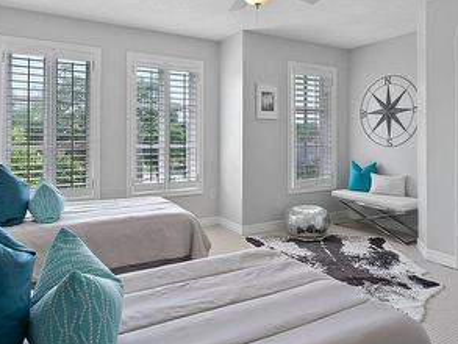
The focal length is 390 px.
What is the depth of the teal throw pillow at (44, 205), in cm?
297.7
